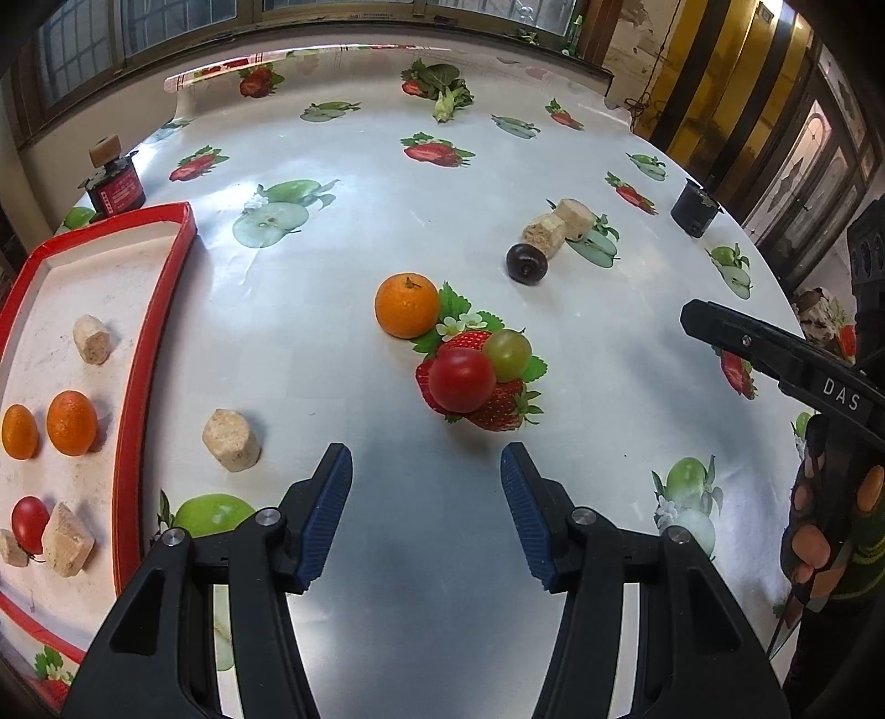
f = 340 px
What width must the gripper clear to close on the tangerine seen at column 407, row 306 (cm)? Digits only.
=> 3
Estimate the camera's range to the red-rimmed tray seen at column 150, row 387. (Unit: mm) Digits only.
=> 148
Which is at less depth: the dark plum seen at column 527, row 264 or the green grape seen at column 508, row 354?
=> green grape
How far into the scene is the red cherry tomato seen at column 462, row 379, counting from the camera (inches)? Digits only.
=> 6
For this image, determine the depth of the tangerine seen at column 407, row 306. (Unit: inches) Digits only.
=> 7
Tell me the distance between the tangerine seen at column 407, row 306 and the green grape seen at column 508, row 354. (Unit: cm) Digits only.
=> 6
